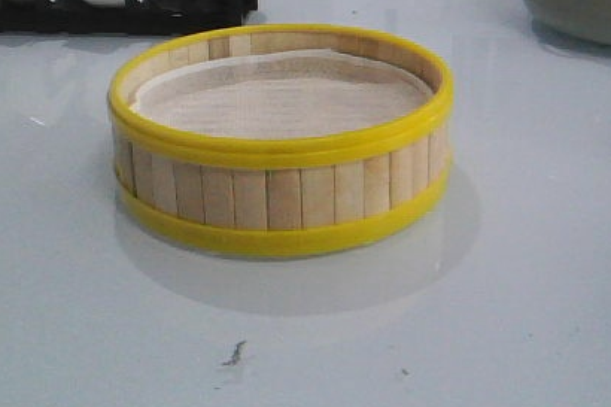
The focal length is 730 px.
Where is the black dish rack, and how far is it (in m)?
(148, 3), 0.755 m
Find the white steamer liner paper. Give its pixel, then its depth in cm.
(276, 94), 54.6 cm
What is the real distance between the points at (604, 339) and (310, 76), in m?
0.304
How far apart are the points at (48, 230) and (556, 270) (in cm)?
29.3
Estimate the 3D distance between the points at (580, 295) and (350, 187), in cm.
13.0
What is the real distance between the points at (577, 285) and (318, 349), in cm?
14.2
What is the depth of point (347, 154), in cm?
38.7
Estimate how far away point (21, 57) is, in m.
0.724
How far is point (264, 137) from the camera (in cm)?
47.7
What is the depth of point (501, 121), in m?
0.570
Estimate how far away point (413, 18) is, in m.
0.831
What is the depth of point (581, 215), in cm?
44.5
